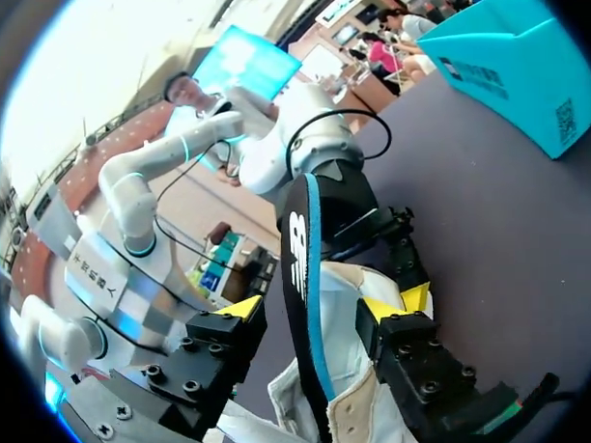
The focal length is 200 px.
the spot at pixel (x=191, y=148) distance from lens ... 0.502 meters
the spot at pixel (x=368, y=83) depth ... 2.197 meters
estimated 3D distance, the spot at pixel (x=368, y=83) to the spot at pixel (x=166, y=219) ... 3.331 meters
lens-to-spot at pixel (x=255, y=69) distance ... 1.077 meters
the spot at pixel (x=255, y=69) ↔ the spot at pixel (x=194, y=77) distance ... 0.473 meters
foreground pick, the spot at pixel (x=381, y=164) vs the spot at pixel (x=166, y=219) ... The spot at pixel (x=381, y=164)
which nearer the spot at pixel (x=356, y=96) or the spot at pixel (x=194, y=77) ... The spot at pixel (x=194, y=77)
